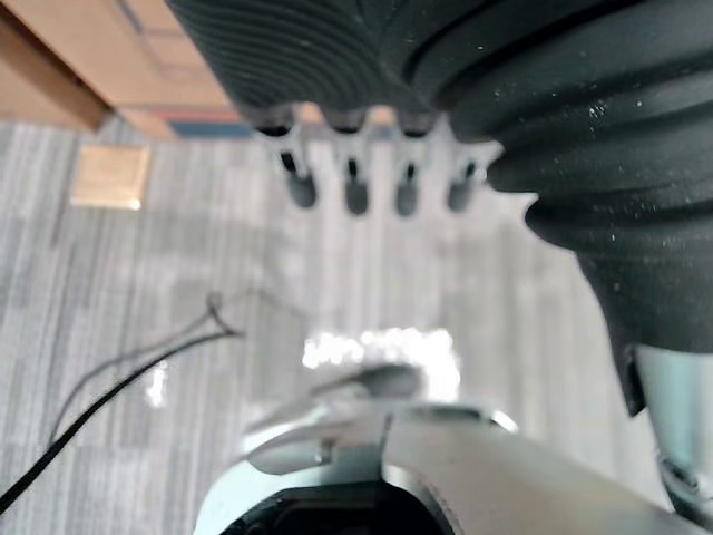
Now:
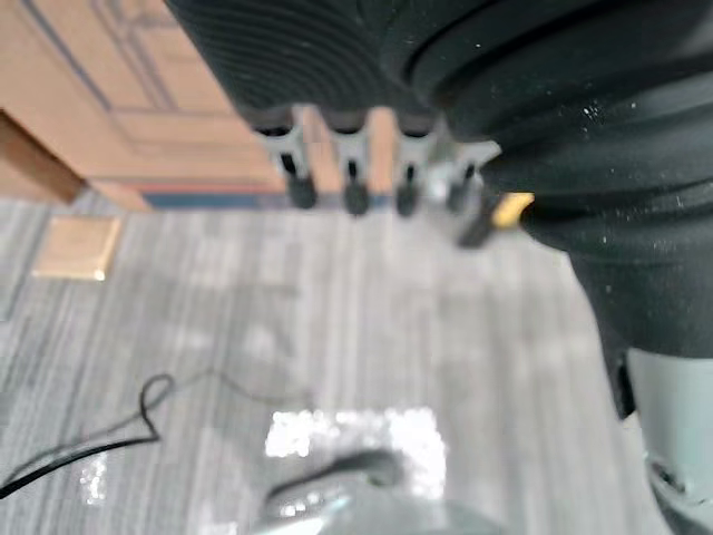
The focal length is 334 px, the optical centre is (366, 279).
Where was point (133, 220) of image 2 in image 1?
[161, 149]
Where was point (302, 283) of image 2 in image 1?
[329, 215]
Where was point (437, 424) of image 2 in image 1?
[453, 342]
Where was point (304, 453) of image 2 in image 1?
[337, 364]
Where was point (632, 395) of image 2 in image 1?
on the gripper
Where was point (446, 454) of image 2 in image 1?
[460, 366]
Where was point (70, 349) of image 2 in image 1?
[118, 273]
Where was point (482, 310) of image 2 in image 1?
[501, 242]
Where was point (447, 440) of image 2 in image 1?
[462, 356]
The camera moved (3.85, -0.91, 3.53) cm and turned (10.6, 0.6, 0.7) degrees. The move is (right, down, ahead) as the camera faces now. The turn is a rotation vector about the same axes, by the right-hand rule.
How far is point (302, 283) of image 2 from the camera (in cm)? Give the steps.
Match in image 1: (329, 215)
Lens distortion: small
Corrected for the turn = (329, 215) rotated by (-10.6, -0.6, -0.7) degrees = (326, 278)
Shift in x = 326 - 302 = 24 px
Pixels from centre = 326 - 366 = -40 px
Depth = (focal length × move right - pixels from centre × move ahead) / shift = (334 × 3.85 - (-40) × 3.53) / 24 = (1285.9 - (-141.2)) / 24 = 1427.1 / 24 = 59.5 cm
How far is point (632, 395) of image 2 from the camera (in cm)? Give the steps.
Match in image 1: it moves with the camera, so can't triangulate
Depth ≈ 7.3 cm
